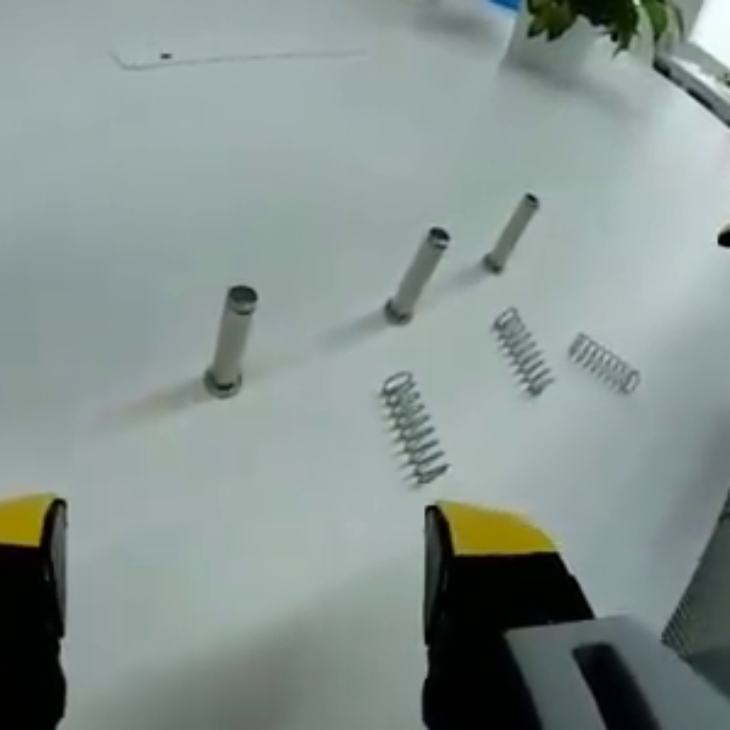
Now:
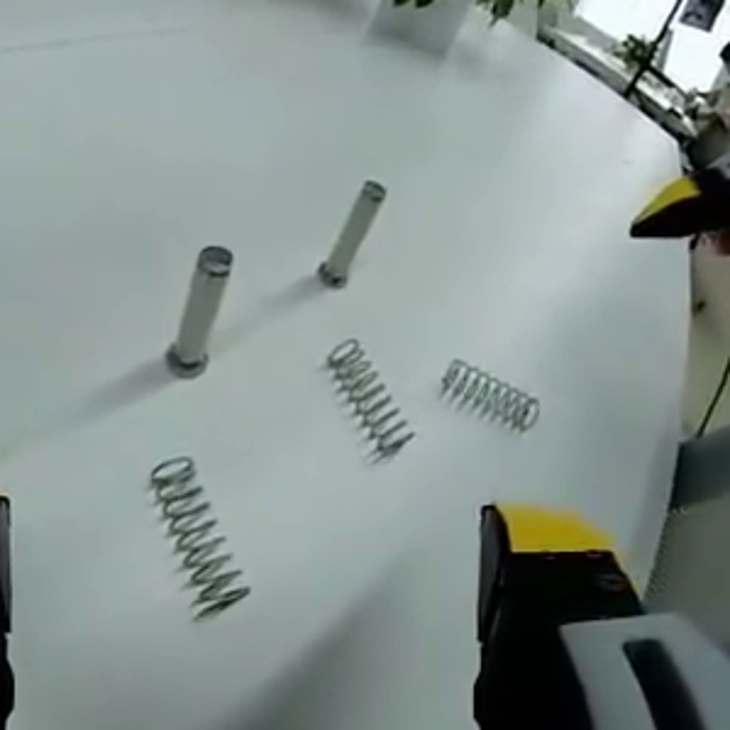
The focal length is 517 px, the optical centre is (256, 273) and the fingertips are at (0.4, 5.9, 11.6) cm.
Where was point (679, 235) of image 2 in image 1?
out of view
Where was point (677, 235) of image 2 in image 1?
out of view
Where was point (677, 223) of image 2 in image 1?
out of view
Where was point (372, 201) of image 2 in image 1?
[529, 209]
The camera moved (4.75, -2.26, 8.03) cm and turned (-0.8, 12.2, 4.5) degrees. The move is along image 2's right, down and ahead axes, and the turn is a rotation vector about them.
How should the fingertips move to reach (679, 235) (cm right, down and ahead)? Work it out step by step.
Match in image 1: out of view, so can't triangulate
Estimated depth ≈ 21.0 cm
Right of the camera ≈ 23.0 cm
Down from the camera ≈ -2.1 cm
Offset = (right, down, depth) - fingertips = (23.0, -2.1, 21.0) - (0.4, 5.9, 11.6) = (22.6, -8.0, 9.4) cm
Is that point where the fingertips would close? no
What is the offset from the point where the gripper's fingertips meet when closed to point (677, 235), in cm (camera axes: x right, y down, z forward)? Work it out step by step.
Match in image 1: out of view, so can't triangulate
Estimated depth ≈ 21.2 cm
Right of the camera ≈ 23.0 cm
Down from the camera ≈ -2.1 cm
Offset = (right, down, depth) - fingertips = (23.0, -2.1, 21.2) - (0.4, 5.9, 11.6) = (22.6, -8.0, 9.6) cm
Is that point where the fingertips would close? no
